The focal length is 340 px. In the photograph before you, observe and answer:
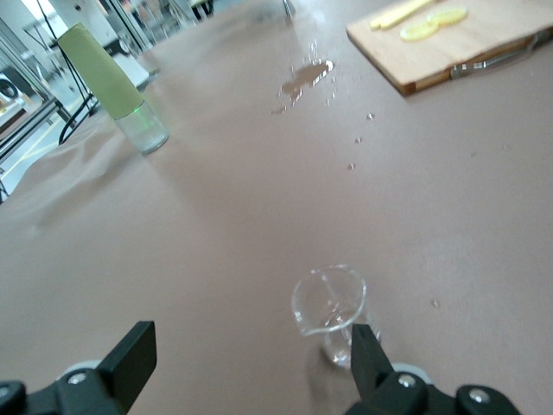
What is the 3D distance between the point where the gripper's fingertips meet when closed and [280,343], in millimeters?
111

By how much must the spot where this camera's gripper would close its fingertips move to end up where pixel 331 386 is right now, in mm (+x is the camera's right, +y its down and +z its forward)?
(47, 61, 62)

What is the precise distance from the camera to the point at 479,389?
97 millimetres

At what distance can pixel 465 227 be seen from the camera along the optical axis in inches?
10.69

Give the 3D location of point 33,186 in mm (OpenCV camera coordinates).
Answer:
(-605, -56, 817)

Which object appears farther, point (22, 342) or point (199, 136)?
point (199, 136)

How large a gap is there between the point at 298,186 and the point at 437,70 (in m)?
0.240

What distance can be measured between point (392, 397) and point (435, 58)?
478 millimetres

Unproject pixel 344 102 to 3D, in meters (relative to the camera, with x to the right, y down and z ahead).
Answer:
(0.098, -0.160, 0.500)

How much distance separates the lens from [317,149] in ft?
1.442

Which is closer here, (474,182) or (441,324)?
(441,324)

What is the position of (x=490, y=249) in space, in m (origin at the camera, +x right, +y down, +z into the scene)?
(0.160, 0.031, 0.251)

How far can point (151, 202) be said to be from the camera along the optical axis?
0.516 metres

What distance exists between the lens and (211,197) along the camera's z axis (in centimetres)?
45.9

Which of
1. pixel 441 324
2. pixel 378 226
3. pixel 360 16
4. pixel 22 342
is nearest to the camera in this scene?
pixel 441 324

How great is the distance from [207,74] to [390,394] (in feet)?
3.048

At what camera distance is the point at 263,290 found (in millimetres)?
308

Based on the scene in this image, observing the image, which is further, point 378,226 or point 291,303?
point 378,226

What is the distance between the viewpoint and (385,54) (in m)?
0.523

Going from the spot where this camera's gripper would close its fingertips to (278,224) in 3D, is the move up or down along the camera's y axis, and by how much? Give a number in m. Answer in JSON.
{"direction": "up", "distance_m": 0.043}

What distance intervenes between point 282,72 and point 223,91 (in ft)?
0.490

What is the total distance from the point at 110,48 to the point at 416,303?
1.129 meters

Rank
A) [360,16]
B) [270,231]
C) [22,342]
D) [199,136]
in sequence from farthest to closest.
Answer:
[360,16], [199,136], [22,342], [270,231]

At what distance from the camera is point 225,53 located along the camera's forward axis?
981 millimetres

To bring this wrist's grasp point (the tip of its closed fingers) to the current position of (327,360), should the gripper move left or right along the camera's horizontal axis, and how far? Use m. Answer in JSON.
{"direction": "right", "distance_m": 0.046}

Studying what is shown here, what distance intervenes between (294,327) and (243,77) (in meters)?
0.644

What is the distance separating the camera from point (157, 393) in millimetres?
274
